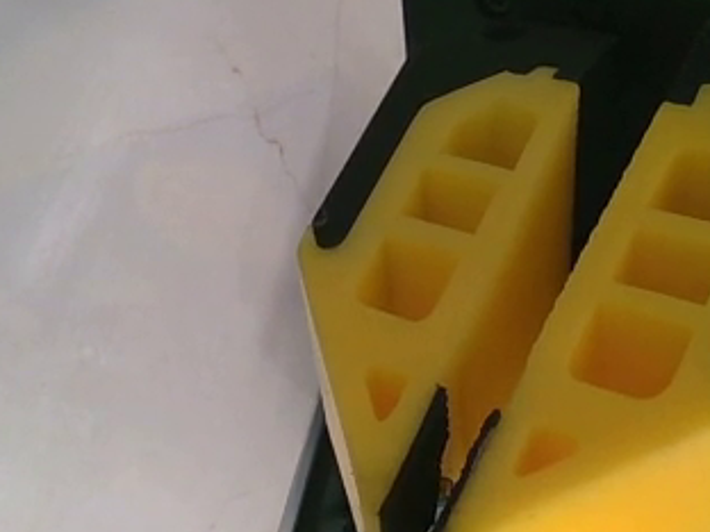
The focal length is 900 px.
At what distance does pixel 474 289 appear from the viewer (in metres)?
0.10

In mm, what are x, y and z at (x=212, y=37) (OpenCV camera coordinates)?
(-62, -100, 406)

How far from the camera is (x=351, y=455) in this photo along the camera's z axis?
9.5 centimetres

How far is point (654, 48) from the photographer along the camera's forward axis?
0.13 m

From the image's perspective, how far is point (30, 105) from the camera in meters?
0.32

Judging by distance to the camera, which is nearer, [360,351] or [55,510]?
[360,351]

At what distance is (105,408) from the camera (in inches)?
12.58

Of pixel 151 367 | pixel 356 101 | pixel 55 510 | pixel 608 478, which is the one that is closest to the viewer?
pixel 608 478

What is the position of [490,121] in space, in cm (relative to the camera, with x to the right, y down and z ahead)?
(1.8, -1.9, 12.0)

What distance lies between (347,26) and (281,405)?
0.22m

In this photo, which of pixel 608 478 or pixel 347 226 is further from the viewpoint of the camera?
pixel 347 226

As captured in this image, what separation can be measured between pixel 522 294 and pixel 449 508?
1.35 inches

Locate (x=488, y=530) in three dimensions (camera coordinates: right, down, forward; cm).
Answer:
(1.3, 2.6, 8.5)

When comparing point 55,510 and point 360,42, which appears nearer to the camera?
point 55,510

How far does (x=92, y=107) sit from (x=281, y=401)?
14.6 centimetres

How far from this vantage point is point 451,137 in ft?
0.39

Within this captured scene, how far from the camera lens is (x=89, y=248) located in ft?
1.07

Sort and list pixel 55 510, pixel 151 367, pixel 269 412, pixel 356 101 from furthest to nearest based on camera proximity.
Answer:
1. pixel 356 101
2. pixel 269 412
3. pixel 151 367
4. pixel 55 510

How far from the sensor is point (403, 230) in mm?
111

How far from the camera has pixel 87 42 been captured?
34.5 centimetres

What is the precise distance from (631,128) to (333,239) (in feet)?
0.17

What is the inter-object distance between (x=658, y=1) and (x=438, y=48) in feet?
0.10
